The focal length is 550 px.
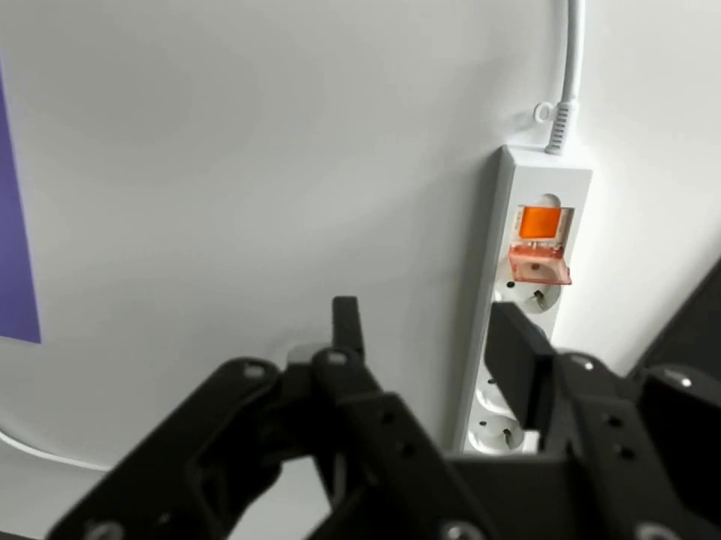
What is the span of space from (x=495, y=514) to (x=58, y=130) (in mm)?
394

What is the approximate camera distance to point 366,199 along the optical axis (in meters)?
0.379

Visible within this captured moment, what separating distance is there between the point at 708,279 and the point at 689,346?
0.053 metres

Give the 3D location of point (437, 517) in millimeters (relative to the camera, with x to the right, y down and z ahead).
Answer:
(10, 32, 72)

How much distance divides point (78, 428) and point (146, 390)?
0.096 meters

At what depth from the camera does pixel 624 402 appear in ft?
0.346

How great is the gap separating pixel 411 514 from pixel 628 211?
0.348 meters

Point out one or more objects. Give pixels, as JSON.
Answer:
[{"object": "strip cord", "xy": [571, 59]}]

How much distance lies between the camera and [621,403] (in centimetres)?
10.5

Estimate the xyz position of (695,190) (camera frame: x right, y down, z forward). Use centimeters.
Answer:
(21.0, -5.0, 36.1)

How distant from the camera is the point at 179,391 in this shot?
478 millimetres

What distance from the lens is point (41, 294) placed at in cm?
44.2

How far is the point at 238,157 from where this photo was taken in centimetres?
37.3

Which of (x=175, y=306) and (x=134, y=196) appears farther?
(x=175, y=306)

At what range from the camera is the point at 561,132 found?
1.075 ft

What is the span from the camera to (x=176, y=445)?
0.304 ft

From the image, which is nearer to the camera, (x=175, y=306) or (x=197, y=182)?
(x=197, y=182)

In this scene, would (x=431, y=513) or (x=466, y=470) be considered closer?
(x=431, y=513)
